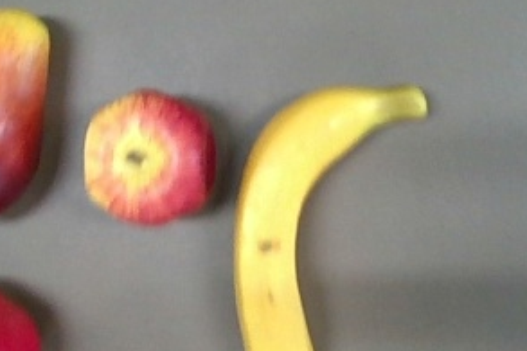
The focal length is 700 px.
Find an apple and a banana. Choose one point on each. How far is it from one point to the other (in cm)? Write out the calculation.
Apple: at (151, 146), depth ≈ 34.0 cm
Banana: at (315, 132), depth ≈ 35.4 cm
Difference across the image ≈ 8.3 cm
Depth difference = 35.4 − 34.0 = 1.4 cm
Total distance = √(difference across the image² + depth difference²) = √(8.3² + 1.4²) = 8.4 cm
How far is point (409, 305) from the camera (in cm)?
38.8
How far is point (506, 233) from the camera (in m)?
0.375
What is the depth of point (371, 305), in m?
0.392
